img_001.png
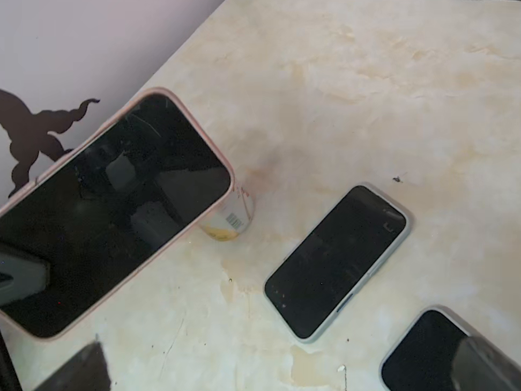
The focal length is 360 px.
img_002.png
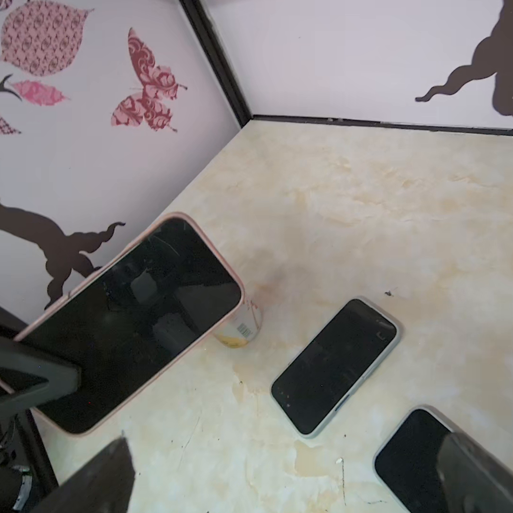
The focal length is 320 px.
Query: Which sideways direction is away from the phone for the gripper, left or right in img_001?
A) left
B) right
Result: B)
